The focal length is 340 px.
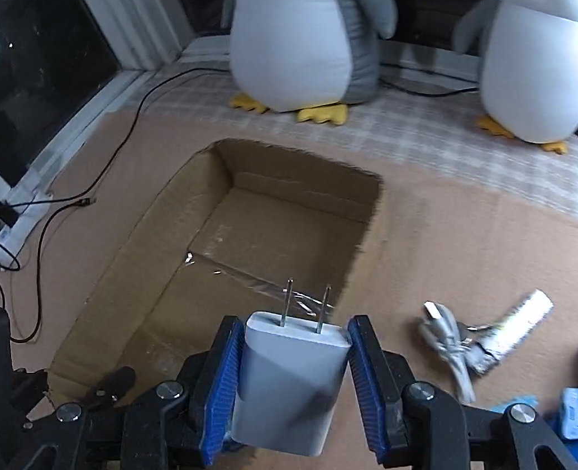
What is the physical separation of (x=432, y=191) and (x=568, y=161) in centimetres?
17.4

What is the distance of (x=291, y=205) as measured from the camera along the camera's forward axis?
0.309m

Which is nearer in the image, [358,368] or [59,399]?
[358,368]

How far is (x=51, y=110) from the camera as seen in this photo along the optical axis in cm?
46.7

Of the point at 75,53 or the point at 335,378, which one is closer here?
the point at 335,378

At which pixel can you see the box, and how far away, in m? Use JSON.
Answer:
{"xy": [293, 184], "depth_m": 0.296}

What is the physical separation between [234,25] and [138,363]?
369mm

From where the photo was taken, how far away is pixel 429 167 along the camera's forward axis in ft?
1.007

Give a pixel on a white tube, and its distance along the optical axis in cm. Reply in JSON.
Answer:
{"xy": [516, 324], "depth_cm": 20.2}

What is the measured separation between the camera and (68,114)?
1.647 feet

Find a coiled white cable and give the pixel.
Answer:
[449,346]

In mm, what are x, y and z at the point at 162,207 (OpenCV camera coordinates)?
(-107, -23, 278)

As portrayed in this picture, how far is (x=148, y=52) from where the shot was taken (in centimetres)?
54.0

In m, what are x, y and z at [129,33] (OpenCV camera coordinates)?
(-0.288, -0.362, 0.498)

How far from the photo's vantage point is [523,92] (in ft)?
0.804

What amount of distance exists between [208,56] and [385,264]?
48.8 centimetres

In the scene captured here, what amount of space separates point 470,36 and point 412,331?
285 mm

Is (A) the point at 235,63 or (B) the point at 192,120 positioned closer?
(A) the point at 235,63

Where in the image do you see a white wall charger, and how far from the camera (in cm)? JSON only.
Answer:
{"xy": [293, 380], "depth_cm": 10.6}

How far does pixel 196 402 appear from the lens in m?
0.073

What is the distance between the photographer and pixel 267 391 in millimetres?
108
